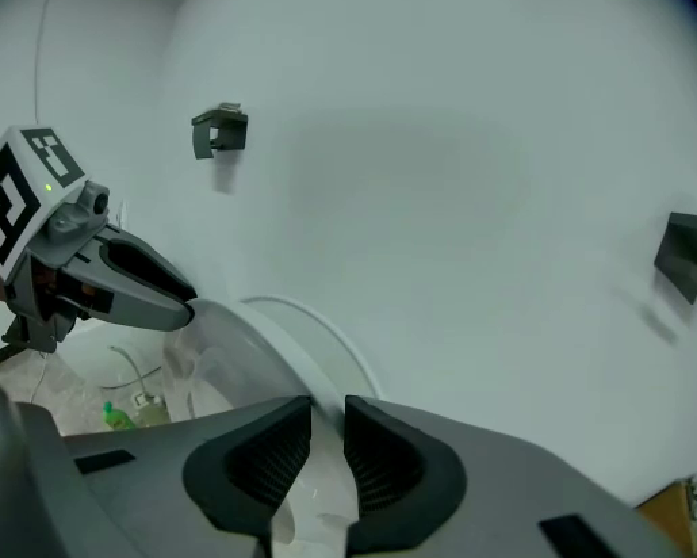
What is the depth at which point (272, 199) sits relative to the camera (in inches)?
20.13

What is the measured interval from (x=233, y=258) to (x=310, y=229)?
0.360 meters

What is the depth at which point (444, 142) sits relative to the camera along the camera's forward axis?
30.4cm

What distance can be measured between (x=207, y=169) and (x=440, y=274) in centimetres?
81.9

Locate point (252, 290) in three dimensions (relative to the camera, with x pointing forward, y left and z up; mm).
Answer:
(649, 324, -35)

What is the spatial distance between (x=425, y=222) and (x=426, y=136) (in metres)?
0.151

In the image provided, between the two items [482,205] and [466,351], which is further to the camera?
[466,351]

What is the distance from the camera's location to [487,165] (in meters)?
0.283

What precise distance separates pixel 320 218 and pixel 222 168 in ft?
1.424

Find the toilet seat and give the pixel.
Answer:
(286, 352)

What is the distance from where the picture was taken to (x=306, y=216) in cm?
47.4

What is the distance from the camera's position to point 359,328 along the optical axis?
1.590 feet

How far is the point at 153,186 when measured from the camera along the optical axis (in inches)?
35.94

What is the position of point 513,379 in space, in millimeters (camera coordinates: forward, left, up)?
(330, -338, -192)

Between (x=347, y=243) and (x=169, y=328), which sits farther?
(x=347, y=243)

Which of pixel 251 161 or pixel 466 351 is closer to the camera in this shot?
pixel 466 351

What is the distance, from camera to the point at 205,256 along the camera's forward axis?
0.759 m

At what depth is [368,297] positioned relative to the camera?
45.2 cm
